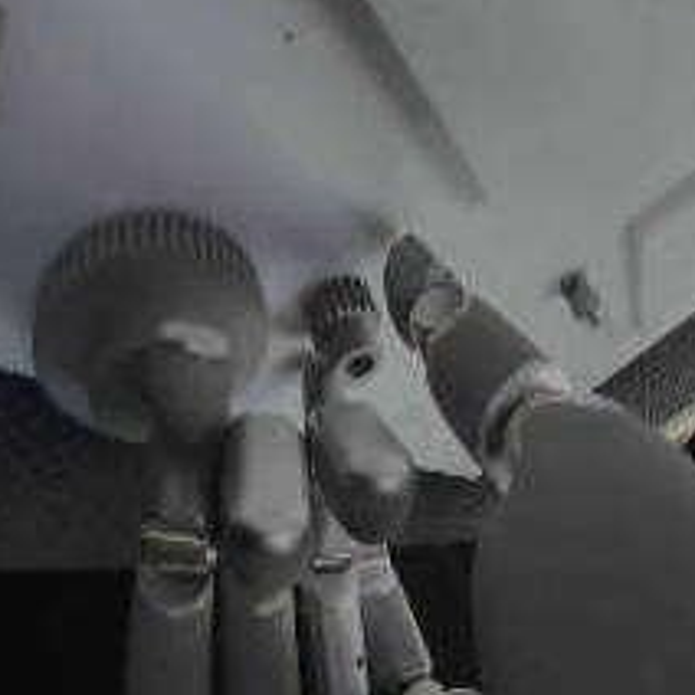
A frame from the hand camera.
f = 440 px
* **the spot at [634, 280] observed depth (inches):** 7.3
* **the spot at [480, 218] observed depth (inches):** 5.1
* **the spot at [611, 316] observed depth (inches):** 8.5
